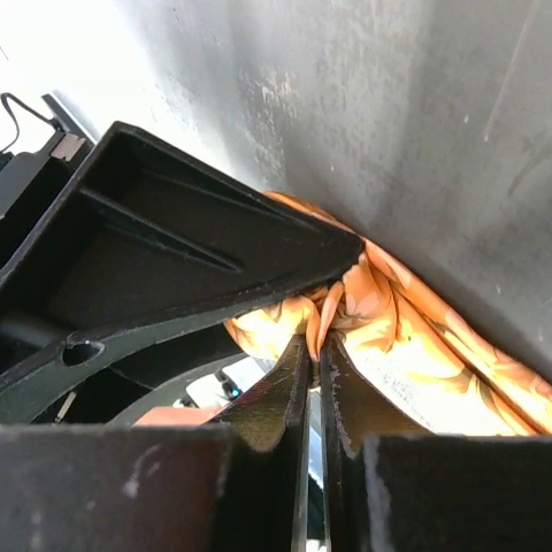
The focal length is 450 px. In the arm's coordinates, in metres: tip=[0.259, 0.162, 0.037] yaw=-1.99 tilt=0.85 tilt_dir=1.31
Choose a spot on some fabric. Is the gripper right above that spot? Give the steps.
Fabric: at (386, 313)
Spot straight below the gripper: (375, 294)
Offset right in the image ≈ 0.014 m
Offset up in the image ≈ 0.018 m (measured parallel to the ground, though from here the point appears below the landing spot)
Image right, in the arm's axes = (cos(yaw), sin(yaw)) = (cos(-1.99), sin(-1.99)) = (-0.407, -0.913)
Image up, in the arm's axes = (-sin(yaw), cos(yaw)) = (0.913, -0.407)
Move = offset right · image right + offset up · image up = 0.014 · (-0.407, -0.913) + 0.018 · (0.913, -0.407) = (0.011, -0.020) m
Goal = tip + move = (0.259, 0.162) + (0.011, -0.020) = (0.270, 0.142) m
Length of the move = √(0.011² + (-0.020)²) = 0.023 m
Lined up (within 0.02 m)? 0.023 ≥ 0.02, so no
